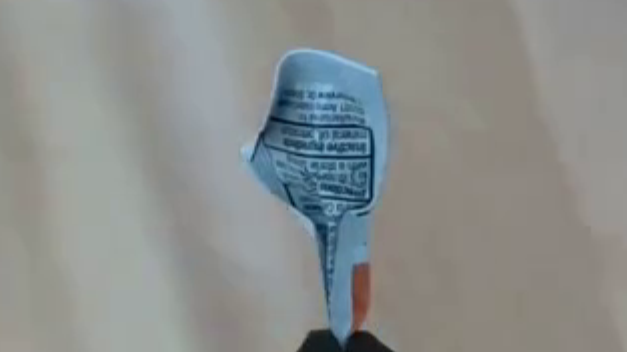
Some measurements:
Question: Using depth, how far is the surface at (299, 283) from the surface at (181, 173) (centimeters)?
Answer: Just about 5.5 cm.

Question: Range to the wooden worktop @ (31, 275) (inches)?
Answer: It's roughly 8.7 in from the lens.

